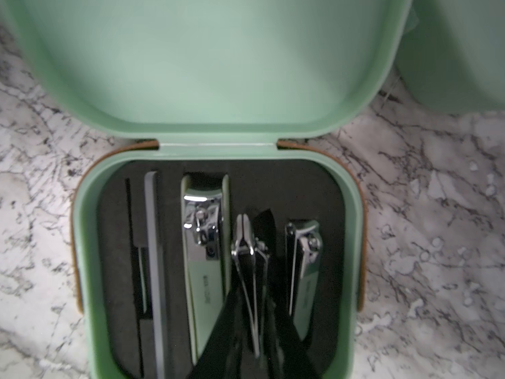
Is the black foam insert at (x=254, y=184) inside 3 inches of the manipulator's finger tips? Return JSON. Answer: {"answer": true}
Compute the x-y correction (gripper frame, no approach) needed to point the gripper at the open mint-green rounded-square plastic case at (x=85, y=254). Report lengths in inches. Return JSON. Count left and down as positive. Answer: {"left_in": 2.6, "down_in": -0.8}
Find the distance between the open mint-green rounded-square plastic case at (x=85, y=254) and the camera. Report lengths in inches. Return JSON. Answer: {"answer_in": 3.5}
